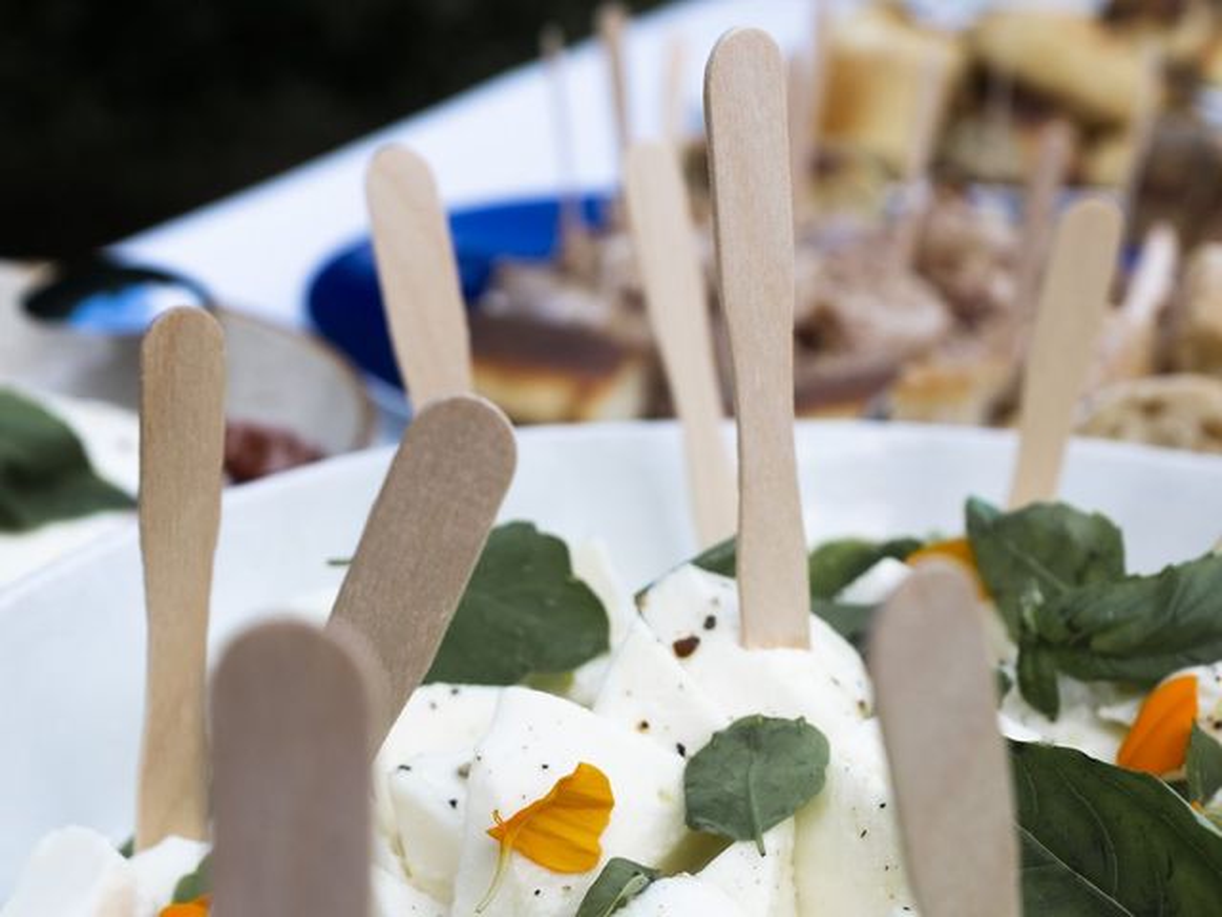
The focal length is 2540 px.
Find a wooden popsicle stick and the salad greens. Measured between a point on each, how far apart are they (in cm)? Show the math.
Wooden popsicle stick: at (757, 327), depth ≈ 31.5 cm
Salad greens: at (522, 614), depth ≈ 35.3 cm
Difference across the image ≈ 4.9 cm
Depth difference = 35.3 - 31.5 = 3.8 cm
Distance = √(difference across the image² + depth difference²) = √(4.9² + 3.8²) = 6.2 cm
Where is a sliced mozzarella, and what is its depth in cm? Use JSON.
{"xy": [757, 671], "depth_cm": 32.8}
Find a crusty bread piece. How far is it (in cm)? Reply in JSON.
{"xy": [558, 371], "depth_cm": 59.1}
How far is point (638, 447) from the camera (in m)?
0.424
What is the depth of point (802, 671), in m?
0.328
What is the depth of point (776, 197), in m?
0.307
